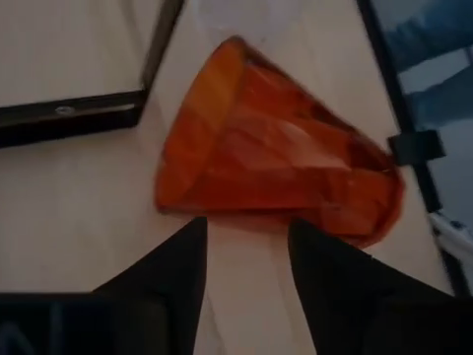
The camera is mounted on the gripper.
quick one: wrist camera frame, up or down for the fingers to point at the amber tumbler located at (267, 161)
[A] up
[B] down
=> [A]
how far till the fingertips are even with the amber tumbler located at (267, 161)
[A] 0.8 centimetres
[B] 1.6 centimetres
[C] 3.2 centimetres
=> [C]
